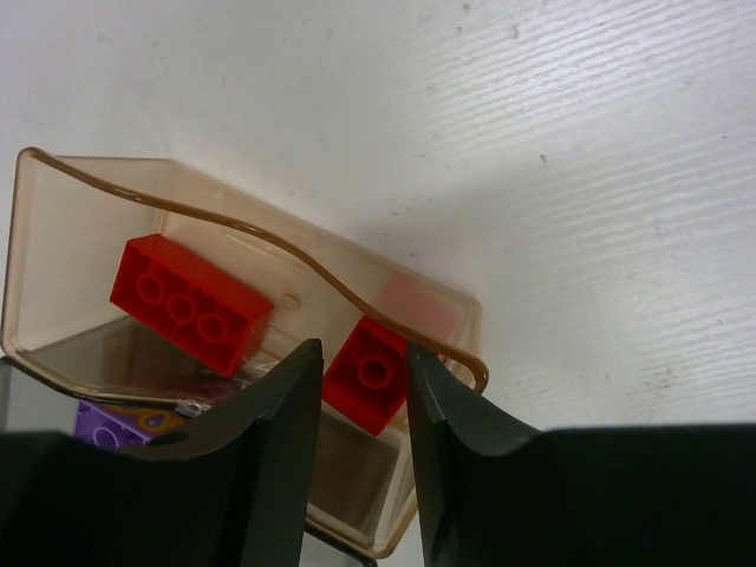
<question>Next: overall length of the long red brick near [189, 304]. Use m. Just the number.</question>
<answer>0.065</answer>
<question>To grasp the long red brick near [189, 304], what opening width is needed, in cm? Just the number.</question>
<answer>3.6</answer>
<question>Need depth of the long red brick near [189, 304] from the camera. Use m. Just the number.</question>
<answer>0.191</answer>
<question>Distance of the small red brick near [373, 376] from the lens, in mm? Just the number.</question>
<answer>178</answer>
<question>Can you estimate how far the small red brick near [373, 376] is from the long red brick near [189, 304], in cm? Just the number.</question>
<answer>8.2</answer>
